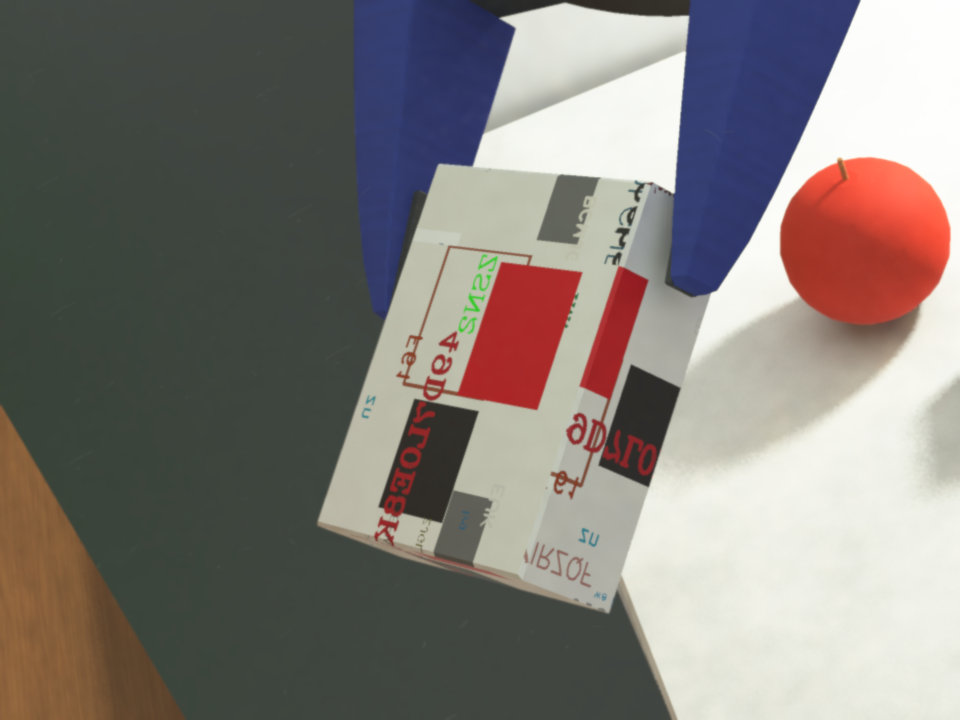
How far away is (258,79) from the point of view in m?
3.396

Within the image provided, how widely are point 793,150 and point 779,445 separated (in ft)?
1.734

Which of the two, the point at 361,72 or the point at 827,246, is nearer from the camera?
the point at 361,72

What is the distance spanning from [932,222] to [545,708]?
1354mm

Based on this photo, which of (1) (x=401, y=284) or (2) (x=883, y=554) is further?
(2) (x=883, y=554)

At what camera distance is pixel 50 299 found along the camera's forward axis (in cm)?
314.8

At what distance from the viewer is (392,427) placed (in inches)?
20.85

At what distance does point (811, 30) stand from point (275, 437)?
90.40 inches

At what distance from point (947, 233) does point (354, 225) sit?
2.039m

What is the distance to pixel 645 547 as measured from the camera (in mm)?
1005

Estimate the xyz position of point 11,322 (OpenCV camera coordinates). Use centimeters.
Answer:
(-56.7, -4.5, 313.7)

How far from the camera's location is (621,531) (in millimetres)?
504

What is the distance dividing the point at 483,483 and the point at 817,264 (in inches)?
21.51

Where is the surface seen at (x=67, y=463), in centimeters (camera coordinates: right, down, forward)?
(-45.7, 11.5, 287.0)

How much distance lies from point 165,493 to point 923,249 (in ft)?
5.983

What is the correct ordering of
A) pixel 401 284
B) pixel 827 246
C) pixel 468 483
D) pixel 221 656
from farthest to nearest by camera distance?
1. pixel 221 656
2. pixel 827 246
3. pixel 401 284
4. pixel 468 483

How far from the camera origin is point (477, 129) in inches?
22.83

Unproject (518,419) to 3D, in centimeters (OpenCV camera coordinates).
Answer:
(0.7, 1.2, 50.3)

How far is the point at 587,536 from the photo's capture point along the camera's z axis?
0.498m

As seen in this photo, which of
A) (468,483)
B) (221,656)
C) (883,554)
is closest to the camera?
(468,483)

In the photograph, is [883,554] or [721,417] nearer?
[883,554]

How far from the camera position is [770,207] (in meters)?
1.149

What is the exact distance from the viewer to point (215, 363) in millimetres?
2923
